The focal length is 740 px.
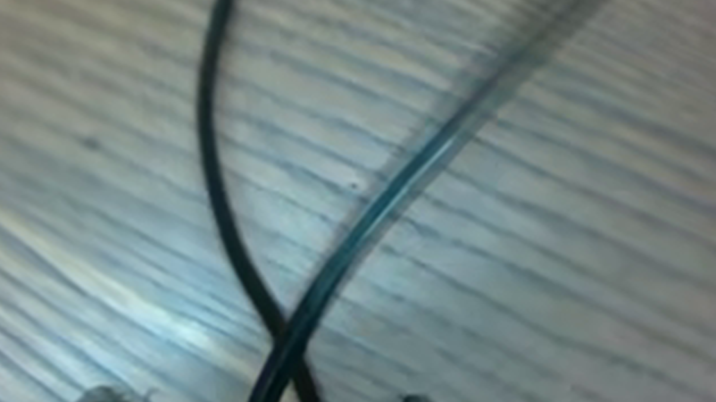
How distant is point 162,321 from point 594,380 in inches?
4.59

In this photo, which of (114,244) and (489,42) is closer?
(114,244)

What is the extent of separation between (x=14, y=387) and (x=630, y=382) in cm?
16.4

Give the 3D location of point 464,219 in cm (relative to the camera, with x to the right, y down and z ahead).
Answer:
(2.9, 0.5, 21.2)

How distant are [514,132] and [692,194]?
0.172ft

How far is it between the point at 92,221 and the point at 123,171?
0.017 meters

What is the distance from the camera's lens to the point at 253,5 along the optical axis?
21.8 cm

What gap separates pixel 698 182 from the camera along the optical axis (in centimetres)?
22.2

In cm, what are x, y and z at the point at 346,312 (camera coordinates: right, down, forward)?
(-0.4, 3.0, 20.3)

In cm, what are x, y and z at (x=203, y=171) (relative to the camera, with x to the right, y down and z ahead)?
(-4.4, -0.8, 20.6)

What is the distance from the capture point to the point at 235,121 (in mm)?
210

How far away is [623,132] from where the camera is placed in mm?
223

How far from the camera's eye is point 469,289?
0.208 m

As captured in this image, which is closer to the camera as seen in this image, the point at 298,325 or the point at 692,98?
the point at 298,325

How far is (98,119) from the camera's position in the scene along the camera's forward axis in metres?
0.206

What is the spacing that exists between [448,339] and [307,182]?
57mm

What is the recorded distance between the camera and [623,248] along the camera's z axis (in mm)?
216

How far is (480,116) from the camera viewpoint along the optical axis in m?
0.219

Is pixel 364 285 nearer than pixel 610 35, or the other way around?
pixel 364 285

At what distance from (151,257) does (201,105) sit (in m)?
0.046

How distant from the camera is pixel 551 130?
0.724 feet
